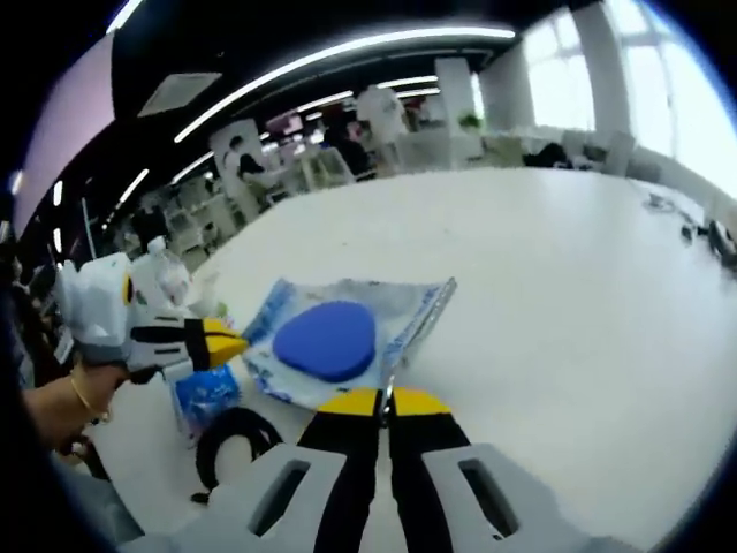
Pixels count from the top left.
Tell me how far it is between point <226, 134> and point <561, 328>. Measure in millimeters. Close to 6359 mm.
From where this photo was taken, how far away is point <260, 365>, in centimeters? Maybe 19.2 cm.
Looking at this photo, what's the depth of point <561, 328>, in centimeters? I'd say 21.0 cm.
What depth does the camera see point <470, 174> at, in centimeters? Somewhere near 77.5 cm.
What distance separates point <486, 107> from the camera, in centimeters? That's 413.4 cm.
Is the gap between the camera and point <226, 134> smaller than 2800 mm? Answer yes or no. no
